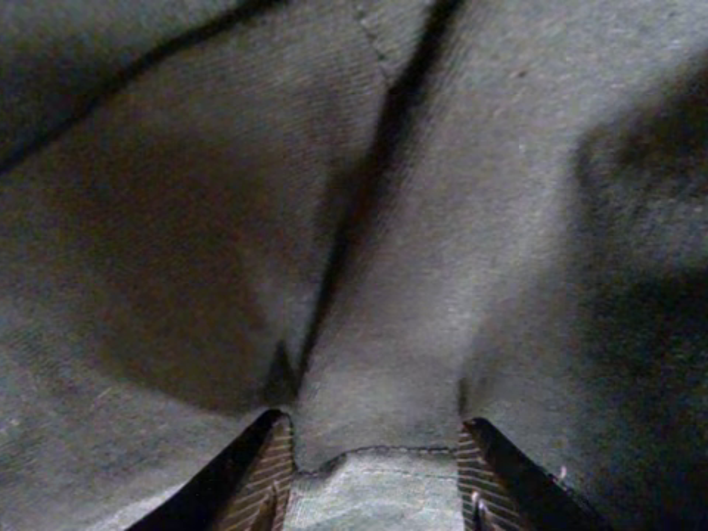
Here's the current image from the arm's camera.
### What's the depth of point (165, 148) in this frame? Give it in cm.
About 6.6 cm.

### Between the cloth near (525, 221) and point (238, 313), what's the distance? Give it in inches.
Approximately 2.3 in.

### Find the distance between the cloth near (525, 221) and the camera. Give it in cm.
The depth is 9.3 cm.

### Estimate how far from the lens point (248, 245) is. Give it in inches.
3.1 in from the camera.

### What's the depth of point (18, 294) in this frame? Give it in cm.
7.2 cm, roughly.

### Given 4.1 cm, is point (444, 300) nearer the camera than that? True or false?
False.

